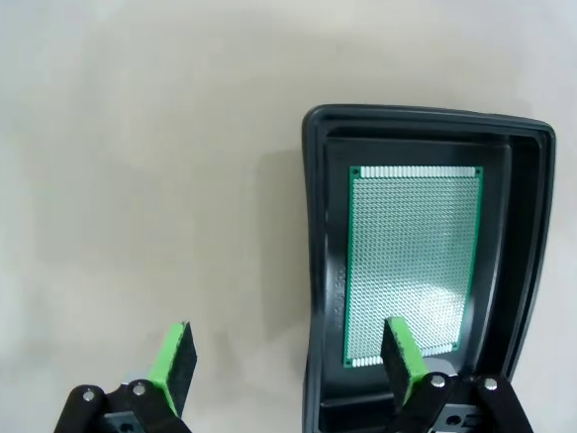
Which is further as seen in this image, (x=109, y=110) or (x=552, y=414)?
(x=552, y=414)

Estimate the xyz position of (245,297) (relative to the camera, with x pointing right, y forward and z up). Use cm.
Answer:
(-2.3, 18.8, -4.4)

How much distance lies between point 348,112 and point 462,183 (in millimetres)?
88

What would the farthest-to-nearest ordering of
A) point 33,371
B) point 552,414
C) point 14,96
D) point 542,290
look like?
point 552,414 > point 542,290 > point 33,371 > point 14,96

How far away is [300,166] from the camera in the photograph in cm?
17.5

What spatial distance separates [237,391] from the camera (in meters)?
0.20

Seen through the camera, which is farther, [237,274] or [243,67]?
[237,274]

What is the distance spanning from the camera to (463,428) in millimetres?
86

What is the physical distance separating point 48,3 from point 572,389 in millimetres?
530

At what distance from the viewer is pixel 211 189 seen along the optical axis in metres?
0.17

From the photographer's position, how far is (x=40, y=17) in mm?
141

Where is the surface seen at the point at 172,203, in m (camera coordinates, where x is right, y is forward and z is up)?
(-0.058, 0.173, 0.006)

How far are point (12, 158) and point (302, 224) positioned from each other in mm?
169

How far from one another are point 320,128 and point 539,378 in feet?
0.95

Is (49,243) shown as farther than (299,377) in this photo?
No

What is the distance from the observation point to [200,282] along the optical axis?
184 mm

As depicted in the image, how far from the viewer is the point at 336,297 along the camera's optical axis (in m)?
0.19

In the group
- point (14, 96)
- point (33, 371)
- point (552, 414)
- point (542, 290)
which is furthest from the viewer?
point (552, 414)

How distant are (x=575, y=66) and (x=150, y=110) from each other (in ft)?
0.90

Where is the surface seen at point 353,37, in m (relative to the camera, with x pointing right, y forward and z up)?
(0.033, 0.163, 0.090)

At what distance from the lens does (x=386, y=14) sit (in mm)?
161

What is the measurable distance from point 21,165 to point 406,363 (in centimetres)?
21.0

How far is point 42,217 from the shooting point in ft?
0.55
